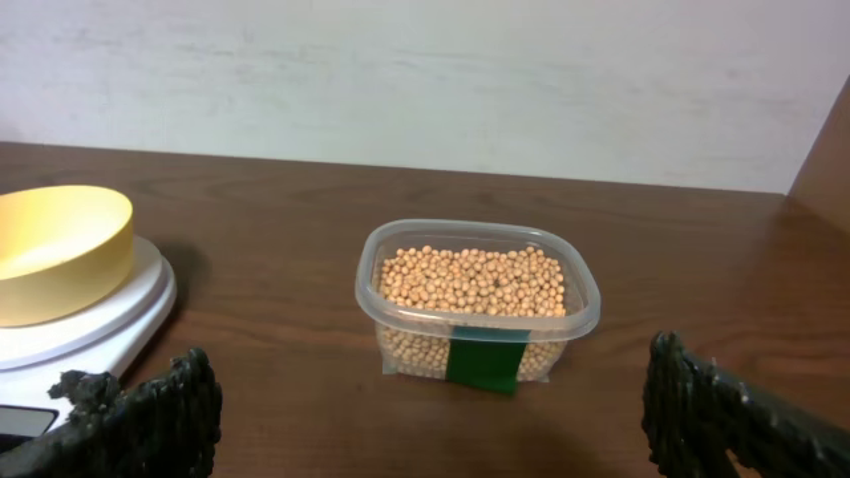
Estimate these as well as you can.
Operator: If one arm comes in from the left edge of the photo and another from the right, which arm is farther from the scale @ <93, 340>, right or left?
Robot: right
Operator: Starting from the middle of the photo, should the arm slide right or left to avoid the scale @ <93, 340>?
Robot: right
